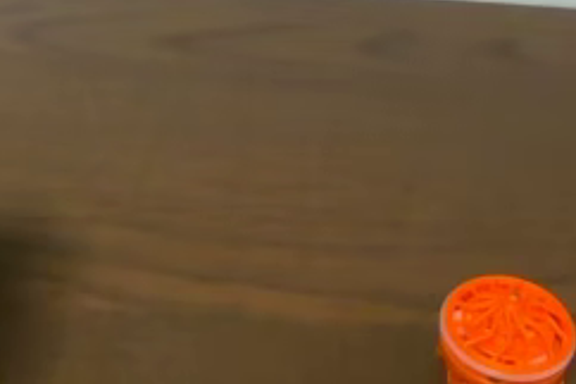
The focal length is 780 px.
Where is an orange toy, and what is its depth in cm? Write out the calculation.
Pixel: (508, 342)
Opposite edges: (442, 338), (575, 347)
Size in the image = √((575 − 442)² + (347 − 338)²) = 133 px
Actual size ≈ 5.0 cm
Depth = focal length × actual size ÷ size in the image = 780 × 5.0 ÷ 133 = 29.3 cm
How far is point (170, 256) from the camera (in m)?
0.351
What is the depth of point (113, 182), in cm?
39.5
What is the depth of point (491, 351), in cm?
28.5
